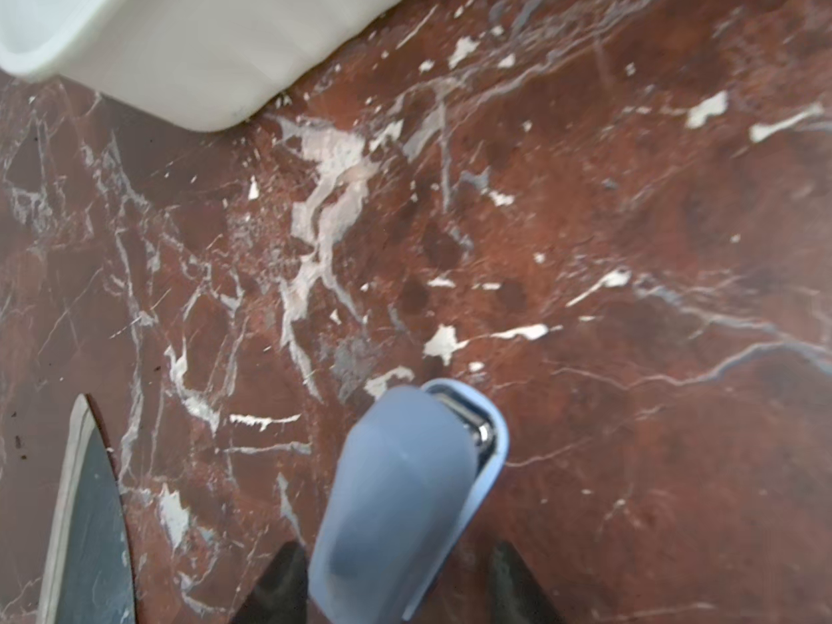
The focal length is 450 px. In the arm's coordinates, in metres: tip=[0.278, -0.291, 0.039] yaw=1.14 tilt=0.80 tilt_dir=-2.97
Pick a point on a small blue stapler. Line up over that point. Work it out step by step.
Small blue stapler: at (400, 501)
Going straight down, the gripper lands at: (394, 569)
Gap right in the picture ≈ 0.004 m
Gap up in the picture ≈ 0.014 m
Picture right, in the arm's axes = (cos(yaw), sin(yaw)) = (cos(1.14), sin(1.14)) = (0.418, 0.909)
Picture up, in the arm's axes = (-sin(yaw), cos(yaw)) = (-0.909, 0.418)
Move = gap right × picture right + gap up × picture up = 0.004 × (0.418, 0.909) + 0.014 × (-0.909, 0.418) = (-0.011, 0.009) m
Goal = tip + move = (0.278, -0.291) + (-0.011, 0.009) = (0.267, -0.282) m
Length of the move = √((-0.011)² + 0.009²) = 0.014 m
Lined up already (within 0.02 m)? 0.014 < 0.02, so yes
